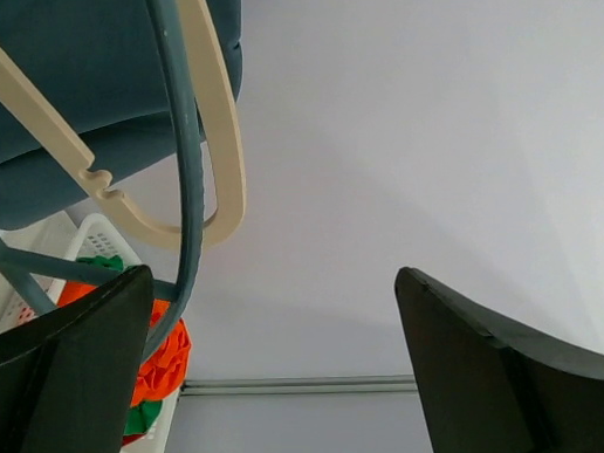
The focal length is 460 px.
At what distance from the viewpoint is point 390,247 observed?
0.726 metres

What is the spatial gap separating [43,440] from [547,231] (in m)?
0.730

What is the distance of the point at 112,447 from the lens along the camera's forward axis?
4.33 inches

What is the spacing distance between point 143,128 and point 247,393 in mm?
858

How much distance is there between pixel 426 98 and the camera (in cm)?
53.6

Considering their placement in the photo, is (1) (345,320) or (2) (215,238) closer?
(2) (215,238)

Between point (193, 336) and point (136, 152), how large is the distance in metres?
0.658

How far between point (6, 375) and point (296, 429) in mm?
1034

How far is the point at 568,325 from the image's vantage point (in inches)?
33.68

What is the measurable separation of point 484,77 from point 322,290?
44.6cm

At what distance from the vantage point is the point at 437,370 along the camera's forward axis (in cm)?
11.4

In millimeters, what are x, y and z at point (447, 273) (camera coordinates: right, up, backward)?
(240, -77, -765)

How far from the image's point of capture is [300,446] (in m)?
0.983

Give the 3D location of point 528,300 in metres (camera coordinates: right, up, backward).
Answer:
(0.393, -0.128, -0.806)

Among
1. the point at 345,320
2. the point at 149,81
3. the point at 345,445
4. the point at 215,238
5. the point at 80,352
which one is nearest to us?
the point at 80,352

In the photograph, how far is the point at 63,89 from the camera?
369 millimetres

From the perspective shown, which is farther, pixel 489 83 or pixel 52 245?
pixel 52 245

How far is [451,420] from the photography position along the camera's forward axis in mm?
105

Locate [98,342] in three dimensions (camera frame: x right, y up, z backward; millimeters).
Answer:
(-45, -26, -100)

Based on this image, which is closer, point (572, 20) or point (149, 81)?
point (149, 81)

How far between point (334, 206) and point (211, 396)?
669 mm

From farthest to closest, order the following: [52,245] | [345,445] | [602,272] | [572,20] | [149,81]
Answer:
[345,445]
[602,272]
[52,245]
[572,20]
[149,81]

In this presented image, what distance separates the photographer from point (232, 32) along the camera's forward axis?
0.344 meters
